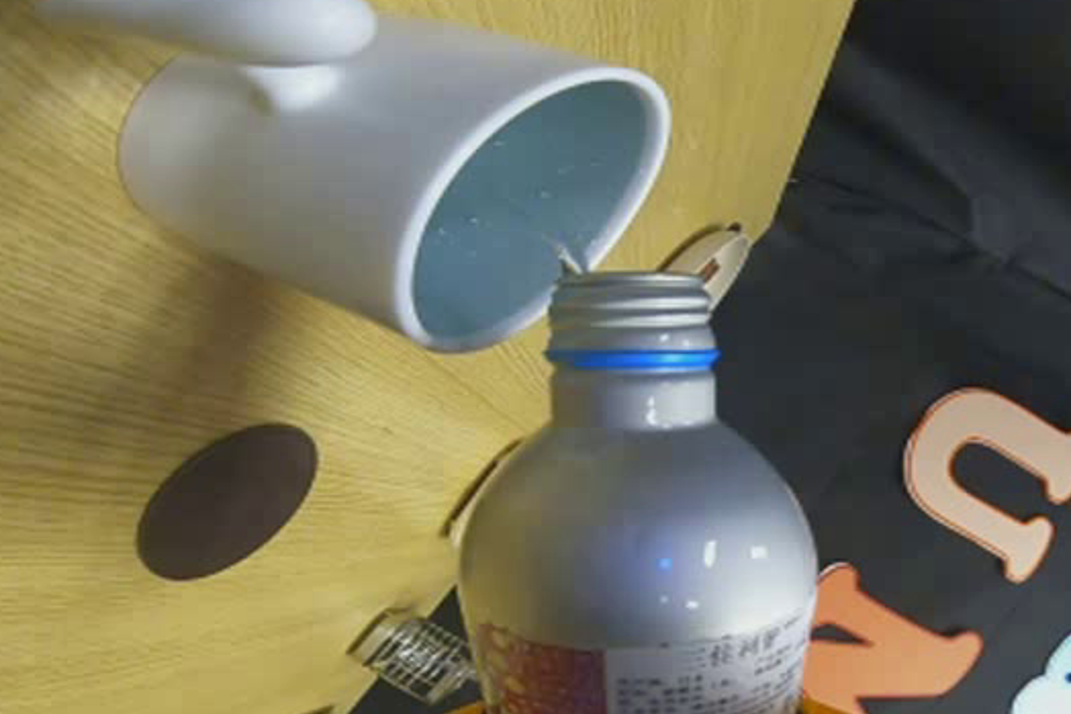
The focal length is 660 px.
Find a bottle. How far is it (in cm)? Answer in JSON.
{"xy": [638, 549], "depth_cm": 9.7}
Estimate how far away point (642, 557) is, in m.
0.096
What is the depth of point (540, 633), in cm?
10.1
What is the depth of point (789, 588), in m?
0.106
